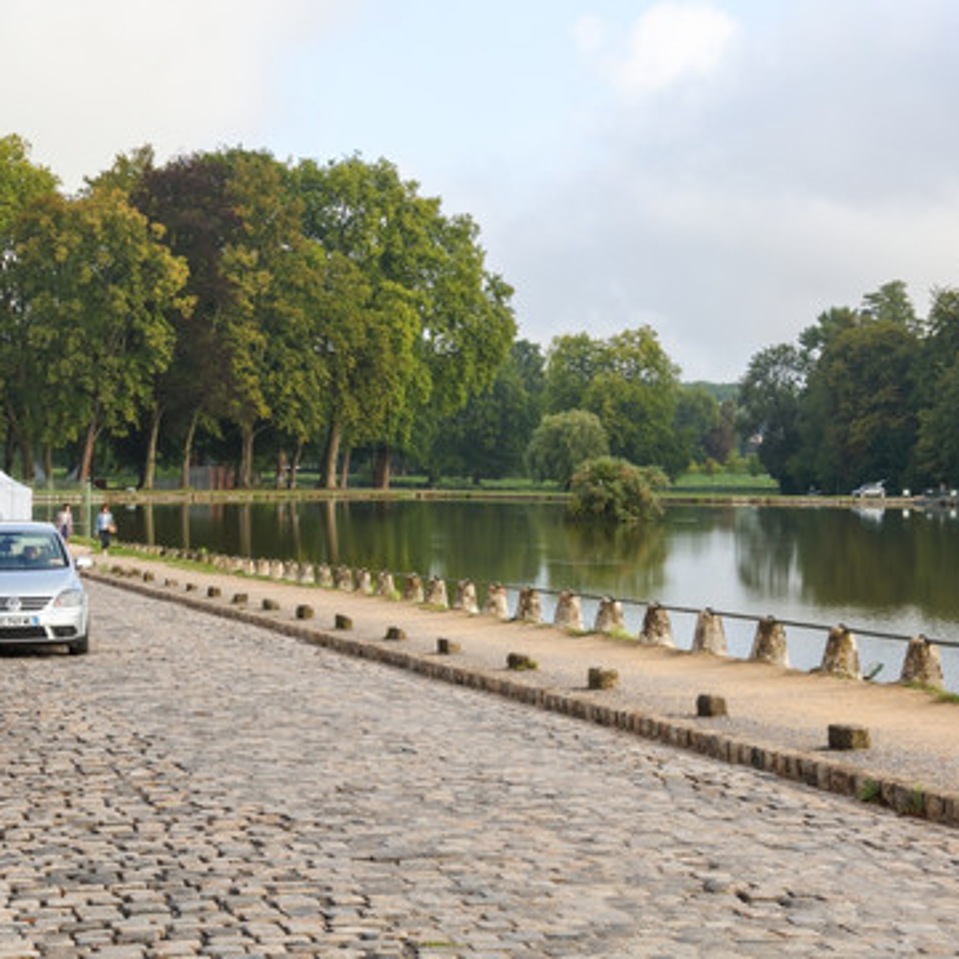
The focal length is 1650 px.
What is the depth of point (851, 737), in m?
12.93
